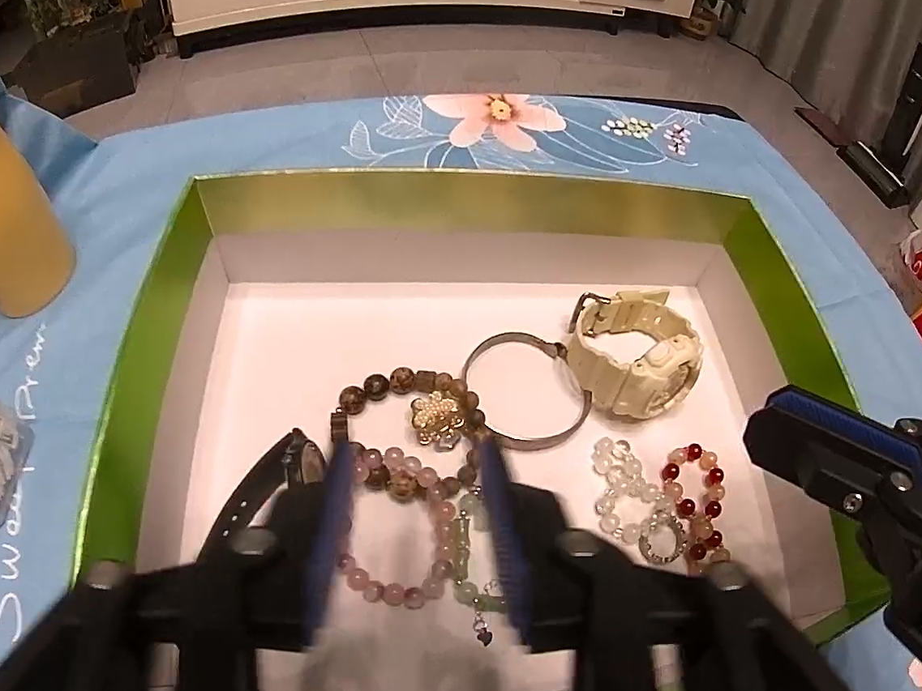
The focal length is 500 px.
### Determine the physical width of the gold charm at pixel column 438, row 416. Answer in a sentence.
For the gold charm at pixel column 438, row 416, the width is 0.022 meters.

